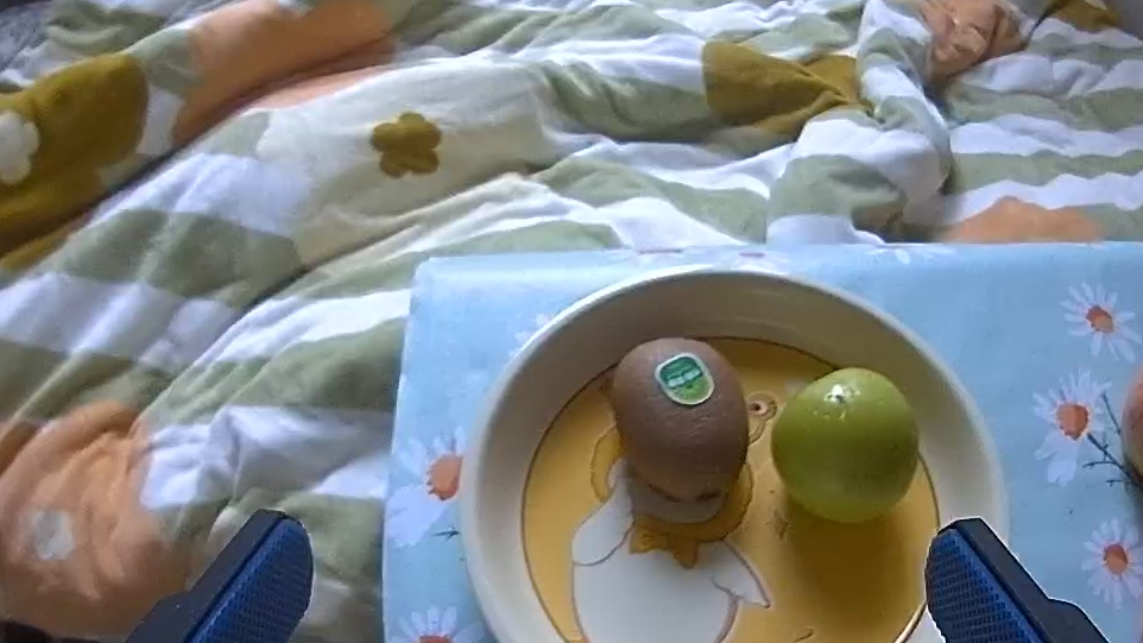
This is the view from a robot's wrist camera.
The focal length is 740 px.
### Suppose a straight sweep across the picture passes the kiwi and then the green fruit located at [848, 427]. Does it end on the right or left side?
Right.

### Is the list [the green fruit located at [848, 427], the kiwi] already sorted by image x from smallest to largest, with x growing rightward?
No.

